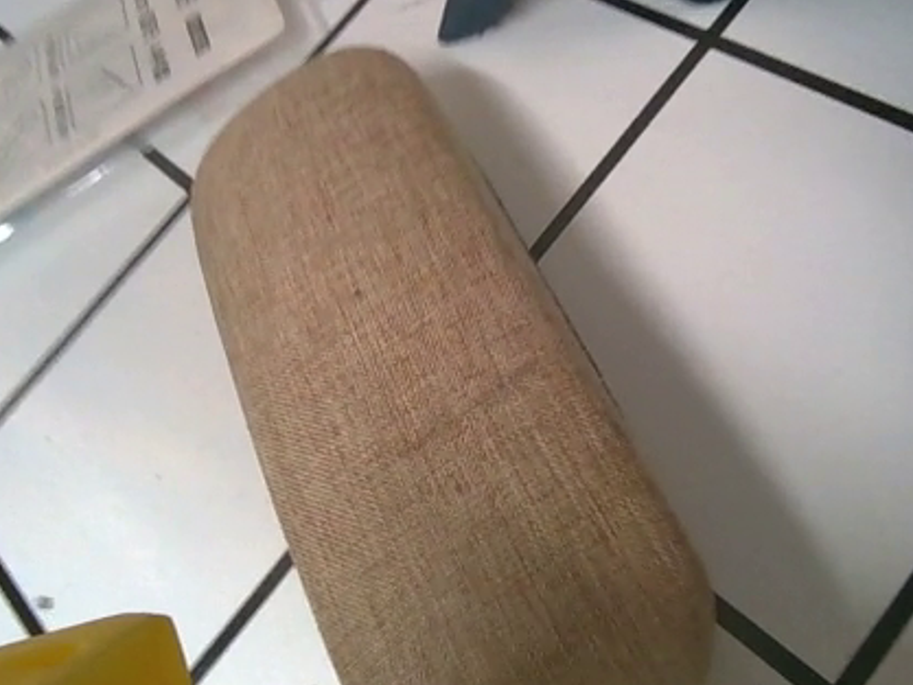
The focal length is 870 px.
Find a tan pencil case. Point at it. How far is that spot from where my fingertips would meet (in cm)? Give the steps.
Where the fingertips would meet: at (581, 656), depth ≈ 9.3 cm
Tan pencil case: at (443, 438), depth ≈ 14.3 cm
Ahead = object depth − fingertip depth = 14.3 − 9.3 = 5.0 cm
Right of the fingertips ≈ -2.2 cm
Down from the fingertips ≈ -1.8 cm
Total distance = √(ahead² + right² + down²) = √(5.0² + (-2.2)² + (-1.8)²) = 5.8 cm
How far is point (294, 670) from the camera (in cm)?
17.0
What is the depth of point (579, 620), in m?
0.126
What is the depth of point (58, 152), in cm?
24.9
